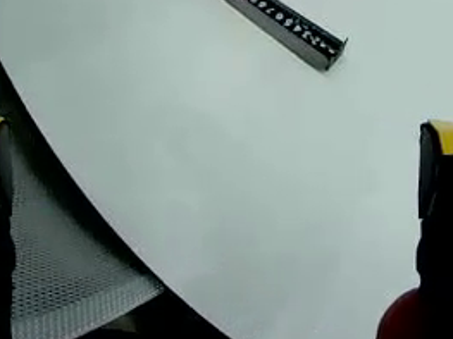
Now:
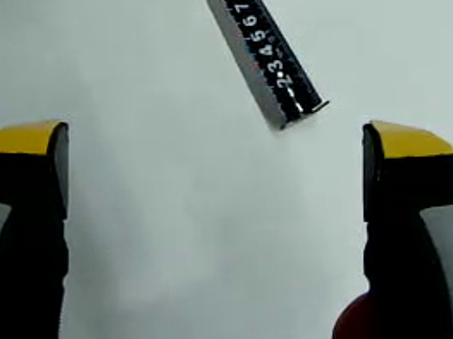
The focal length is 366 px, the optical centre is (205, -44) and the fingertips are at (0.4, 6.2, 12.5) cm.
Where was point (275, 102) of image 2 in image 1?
[317, 53]
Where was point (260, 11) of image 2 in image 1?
[282, 8]
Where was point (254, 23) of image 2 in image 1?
[282, 16]
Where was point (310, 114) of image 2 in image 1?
[340, 52]
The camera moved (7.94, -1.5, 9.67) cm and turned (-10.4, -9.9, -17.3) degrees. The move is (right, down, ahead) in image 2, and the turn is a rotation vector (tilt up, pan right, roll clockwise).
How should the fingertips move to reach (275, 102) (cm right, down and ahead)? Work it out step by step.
Same point in image 1: (317, 53)
Lens distortion: significant, but it mostly cancels in the depth
Without the rotation = (317, 53) rotated by (10.4, 9.9, 17.3) degrees = (358, 28)
Parallax in x = 358 - 275 = 83 px
Pixels from centre = 358 - 205 = 153 px
Depth = (focal length * move right - pixels from centre * move ahead) / parallax = (366 * 7.94 - 153 * 9.67) / 83 = (2906.04 - 1479.51) / 83 = 1426.53 / 83 = 17.2 cm
Right of the camera ≈ 3.5 cm
Down from the camera ≈ 7.4 cm
Offset = (right, down, depth) - fingertips = (3.5, 7.4, 17.2) - (0.4, 6.2, 12.5) = (3.1, 1.2, 4.7) cm
Between the fingers? no
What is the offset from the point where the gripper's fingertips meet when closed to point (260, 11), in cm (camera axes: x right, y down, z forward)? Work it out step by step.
Same point in image 1: (282, 8)
Lens distortion: small
Without the rotation = (282, 8) rotated by (10.4, 9.9, 17.3) degrees = (339, -26)
Parallax in x = 339 - 260 = 79 px
Pixels from centre = 339 - 205 = 134 px
Depth = (focal length * move right - pixels from centre * move ahead) / parallax = (366 * 7.94 - 134 * 9.67) / 79 = (2906.04 - 1295.78) / 79 = 1610.26 / 79 = 20.4 cm
Right of the camera = (x - centre x) * depth / focal length = (260 - 205) * 20.4 / 366 = 3.1 cm
Down from the camera = (y - centre y) * depth / focal length = (11 - (-44)) * 20.4 / 366 = 3.1 cm
Offset = (right, down, depth) - fingertips = (3.1, 3.1, 20.4) - (0.4, 6.2, 12.5) = (2.7, -3.1, 7.9) cm
Between the fingers? no
